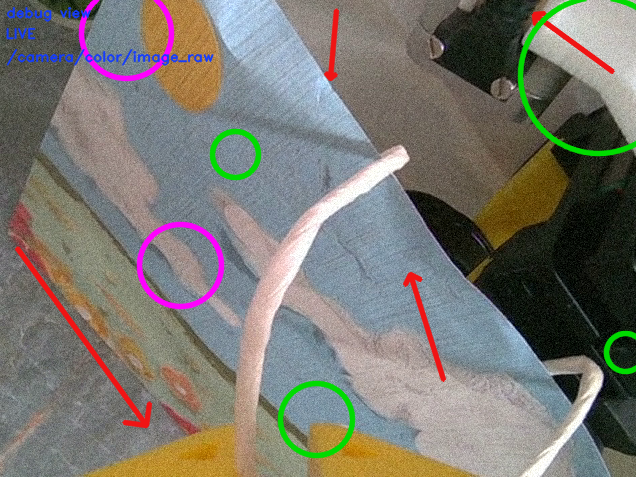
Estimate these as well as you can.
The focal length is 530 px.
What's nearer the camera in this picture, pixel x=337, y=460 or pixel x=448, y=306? Pixel x=337, y=460 is nearer.
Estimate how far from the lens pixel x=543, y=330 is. 0.137 m or so.
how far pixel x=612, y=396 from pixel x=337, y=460 About 0.093 m.
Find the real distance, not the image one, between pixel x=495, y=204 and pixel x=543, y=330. It comes to 0.086 m.
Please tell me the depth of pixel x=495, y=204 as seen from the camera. The depth is 0.214 m.
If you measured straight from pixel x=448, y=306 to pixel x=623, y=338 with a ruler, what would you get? Best guess: 0.039 m.
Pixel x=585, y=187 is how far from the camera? Roughly 0.139 m from the viewpoint.
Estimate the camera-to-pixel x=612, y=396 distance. About 0.136 m from the camera.
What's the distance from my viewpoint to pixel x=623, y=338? Maybe 0.127 m.
